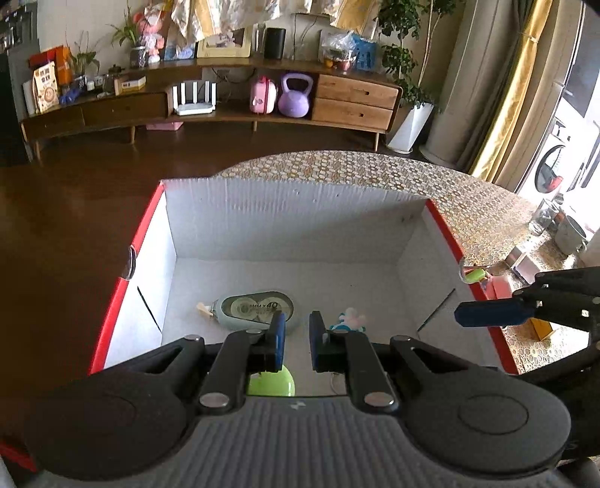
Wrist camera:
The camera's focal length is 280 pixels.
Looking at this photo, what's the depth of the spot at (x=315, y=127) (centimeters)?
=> roughly 182.7 centimeters
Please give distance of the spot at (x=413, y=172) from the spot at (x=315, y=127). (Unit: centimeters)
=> roughly 145.4 centimeters
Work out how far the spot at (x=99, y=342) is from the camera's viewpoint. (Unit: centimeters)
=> roughly 12.4 centimeters
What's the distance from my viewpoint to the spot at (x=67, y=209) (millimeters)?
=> roughly 1051 millimeters
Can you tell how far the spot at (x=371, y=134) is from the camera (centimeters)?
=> roughly 177.1 centimeters
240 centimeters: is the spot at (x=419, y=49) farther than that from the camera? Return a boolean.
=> false
